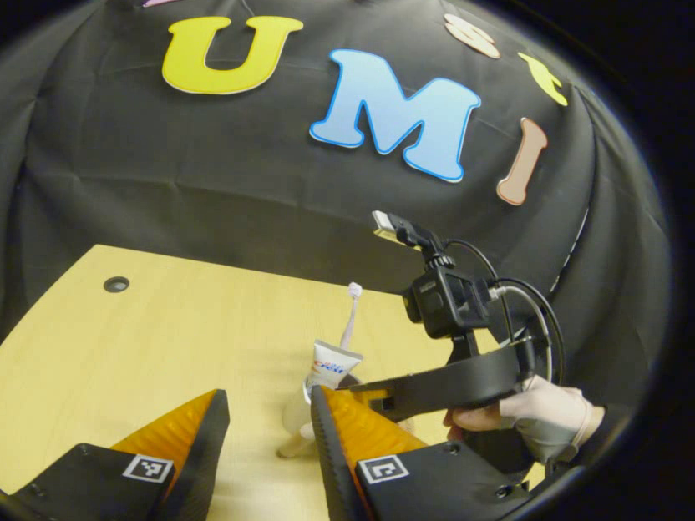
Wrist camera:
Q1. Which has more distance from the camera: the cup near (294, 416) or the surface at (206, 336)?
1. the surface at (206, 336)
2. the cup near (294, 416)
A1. 1

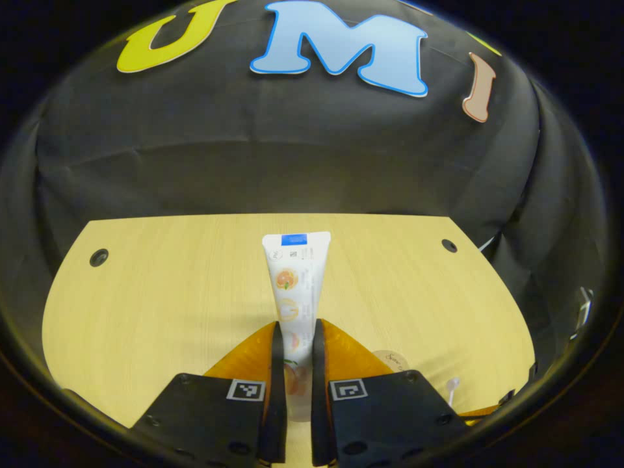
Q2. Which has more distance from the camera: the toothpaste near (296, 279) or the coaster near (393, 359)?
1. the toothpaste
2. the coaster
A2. 2

